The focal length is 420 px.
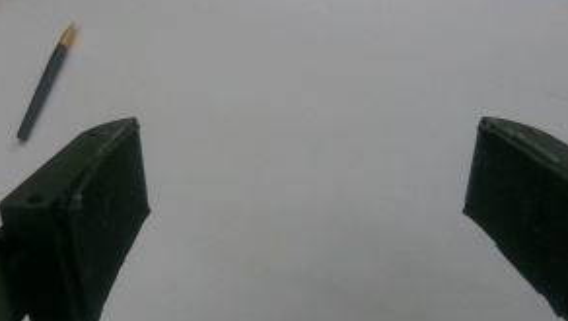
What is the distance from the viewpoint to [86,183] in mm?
72

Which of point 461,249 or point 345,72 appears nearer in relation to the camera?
point 461,249

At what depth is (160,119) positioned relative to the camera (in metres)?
0.250

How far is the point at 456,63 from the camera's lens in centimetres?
27.9

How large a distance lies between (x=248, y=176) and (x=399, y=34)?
0.175m

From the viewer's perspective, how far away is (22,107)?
265mm

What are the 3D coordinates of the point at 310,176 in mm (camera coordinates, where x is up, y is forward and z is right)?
(-8, 210, 13)

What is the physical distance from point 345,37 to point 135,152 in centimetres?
24.8

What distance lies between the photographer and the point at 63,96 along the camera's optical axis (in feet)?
0.896

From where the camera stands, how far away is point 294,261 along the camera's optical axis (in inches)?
6.90

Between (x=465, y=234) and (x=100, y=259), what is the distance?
0.152 m

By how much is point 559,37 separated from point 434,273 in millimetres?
226

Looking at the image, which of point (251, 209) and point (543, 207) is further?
point (251, 209)

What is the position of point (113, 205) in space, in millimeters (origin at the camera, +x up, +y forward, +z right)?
(-9, 83, -34)

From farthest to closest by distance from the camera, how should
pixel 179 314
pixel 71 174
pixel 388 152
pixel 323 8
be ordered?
1. pixel 323 8
2. pixel 388 152
3. pixel 179 314
4. pixel 71 174

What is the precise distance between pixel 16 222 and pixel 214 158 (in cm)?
15.9

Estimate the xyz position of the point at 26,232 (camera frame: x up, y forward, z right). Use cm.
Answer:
(-1.1, 6.5, -4.0)

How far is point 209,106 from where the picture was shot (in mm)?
257

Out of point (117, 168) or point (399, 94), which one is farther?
point (399, 94)

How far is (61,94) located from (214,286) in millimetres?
186

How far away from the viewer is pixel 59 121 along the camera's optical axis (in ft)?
0.831

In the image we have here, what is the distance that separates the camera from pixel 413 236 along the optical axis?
18.1cm

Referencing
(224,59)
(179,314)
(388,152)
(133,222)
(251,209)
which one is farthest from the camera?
(224,59)
